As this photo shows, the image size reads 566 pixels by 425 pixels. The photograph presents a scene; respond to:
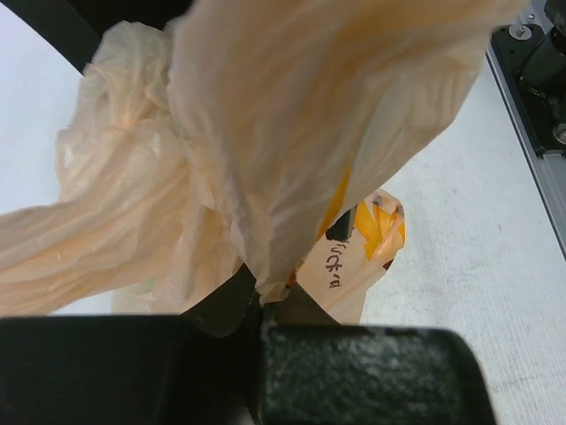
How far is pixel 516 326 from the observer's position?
32.6cm

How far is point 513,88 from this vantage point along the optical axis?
1.405 feet

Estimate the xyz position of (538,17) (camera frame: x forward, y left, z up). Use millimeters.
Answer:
(484, -361, 279)

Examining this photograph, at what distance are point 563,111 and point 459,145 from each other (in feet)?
0.438

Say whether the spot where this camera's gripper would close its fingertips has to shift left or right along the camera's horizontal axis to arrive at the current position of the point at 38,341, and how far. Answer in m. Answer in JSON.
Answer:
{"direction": "left", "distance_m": 0.018}

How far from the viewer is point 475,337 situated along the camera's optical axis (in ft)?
1.053

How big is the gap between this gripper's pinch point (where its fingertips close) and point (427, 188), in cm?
28.8

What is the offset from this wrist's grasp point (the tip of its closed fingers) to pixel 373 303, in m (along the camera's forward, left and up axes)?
(0.182, -0.093, -0.065)

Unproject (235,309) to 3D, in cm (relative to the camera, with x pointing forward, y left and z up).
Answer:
(8.2, 1.1, -2.2)

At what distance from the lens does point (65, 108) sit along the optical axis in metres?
0.413

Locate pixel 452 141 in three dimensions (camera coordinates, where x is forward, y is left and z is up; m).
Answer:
(0.404, -0.200, 0.088)

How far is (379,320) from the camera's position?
1.068 feet

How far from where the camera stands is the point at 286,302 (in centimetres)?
8.7

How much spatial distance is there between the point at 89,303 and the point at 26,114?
24.9 centimetres

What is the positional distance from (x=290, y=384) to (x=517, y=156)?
0.467 m

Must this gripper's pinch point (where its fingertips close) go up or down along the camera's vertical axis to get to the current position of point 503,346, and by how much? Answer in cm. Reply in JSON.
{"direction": "down", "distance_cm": 10.3}

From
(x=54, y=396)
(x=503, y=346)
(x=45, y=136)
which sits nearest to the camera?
(x=54, y=396)

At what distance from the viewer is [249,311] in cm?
8.2

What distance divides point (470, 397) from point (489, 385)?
351 mm

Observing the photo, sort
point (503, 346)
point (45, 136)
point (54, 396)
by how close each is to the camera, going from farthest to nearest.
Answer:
point (45, 136) > point (503, 346) > point (54, 396)

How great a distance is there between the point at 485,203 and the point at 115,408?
0.419m

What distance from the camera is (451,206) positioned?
37.2cm

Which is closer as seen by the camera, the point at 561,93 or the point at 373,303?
the point at 373,303

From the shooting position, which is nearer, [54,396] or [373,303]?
[54,396]

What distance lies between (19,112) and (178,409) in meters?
0.501

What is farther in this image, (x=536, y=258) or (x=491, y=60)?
(x=491, y=60)

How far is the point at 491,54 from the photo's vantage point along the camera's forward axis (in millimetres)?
456
